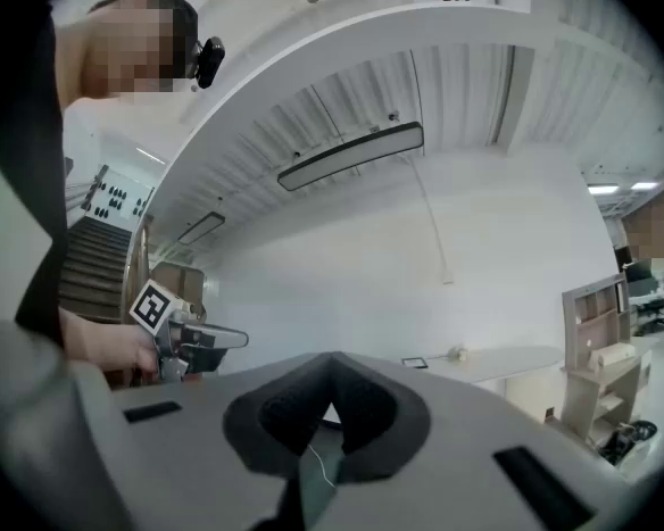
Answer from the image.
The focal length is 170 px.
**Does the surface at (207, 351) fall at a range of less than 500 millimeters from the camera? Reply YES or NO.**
YES

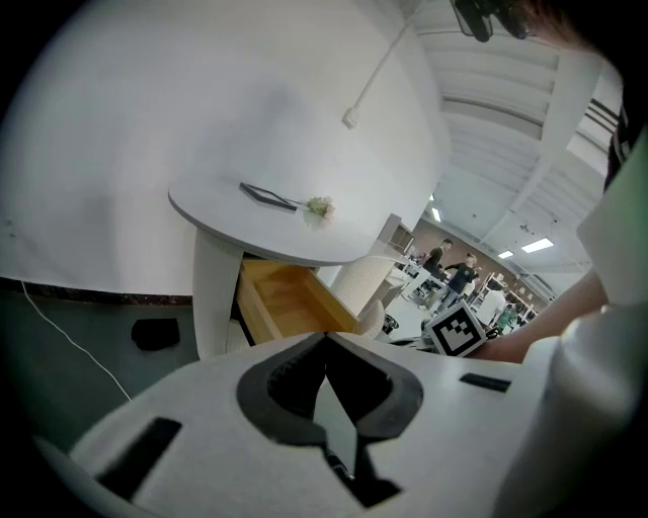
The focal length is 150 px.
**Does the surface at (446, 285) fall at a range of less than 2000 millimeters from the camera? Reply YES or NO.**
NO

